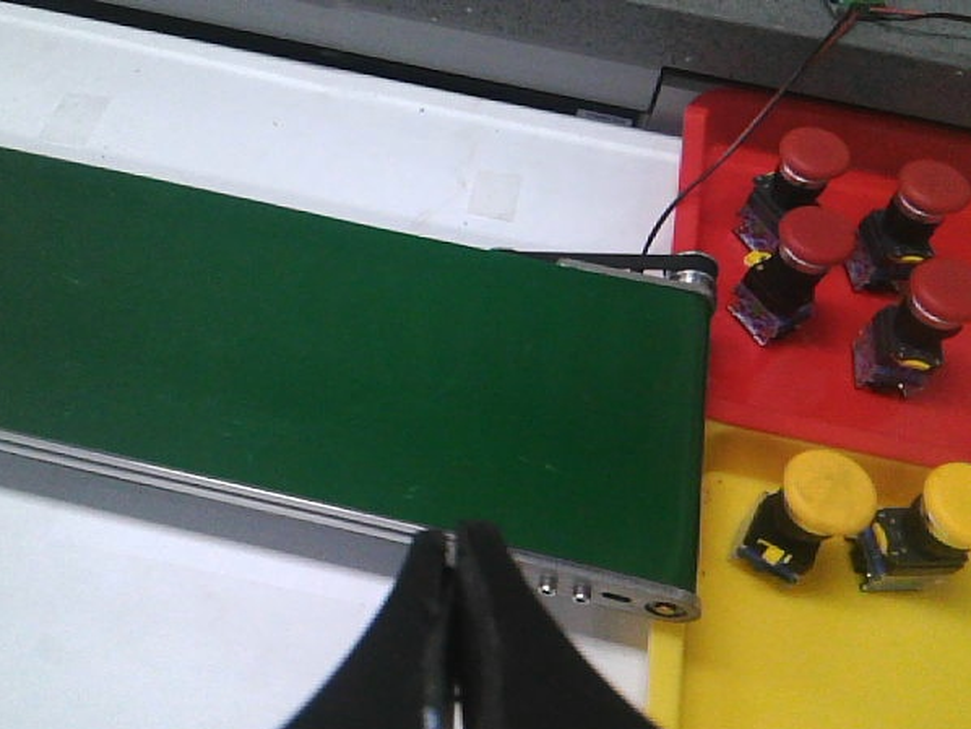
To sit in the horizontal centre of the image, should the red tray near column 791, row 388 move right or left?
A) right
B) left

B)

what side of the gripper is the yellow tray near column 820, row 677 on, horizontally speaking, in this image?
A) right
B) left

A)

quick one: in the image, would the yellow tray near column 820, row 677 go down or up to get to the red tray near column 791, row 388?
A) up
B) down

A)

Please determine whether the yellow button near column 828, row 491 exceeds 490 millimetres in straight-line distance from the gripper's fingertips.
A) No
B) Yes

A)

